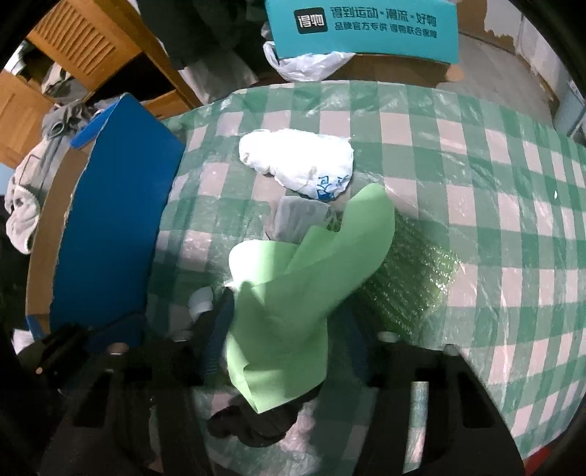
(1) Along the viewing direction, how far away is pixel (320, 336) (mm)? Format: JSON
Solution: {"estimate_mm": 127}
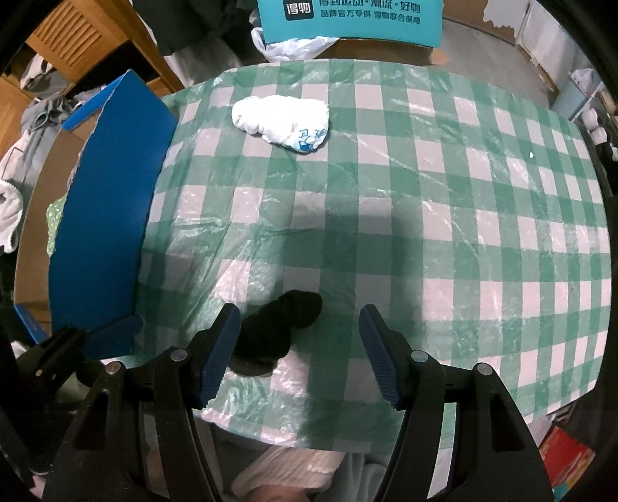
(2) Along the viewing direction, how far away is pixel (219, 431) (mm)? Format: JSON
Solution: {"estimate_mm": 275}
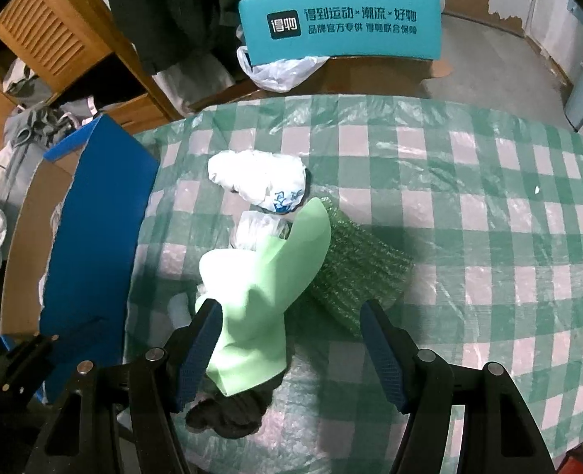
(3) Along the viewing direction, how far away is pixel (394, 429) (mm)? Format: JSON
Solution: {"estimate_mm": 155}
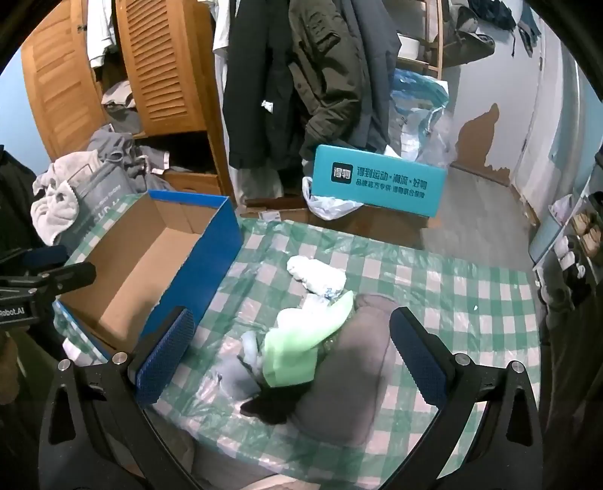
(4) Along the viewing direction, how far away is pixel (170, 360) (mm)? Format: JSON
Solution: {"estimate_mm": 74}
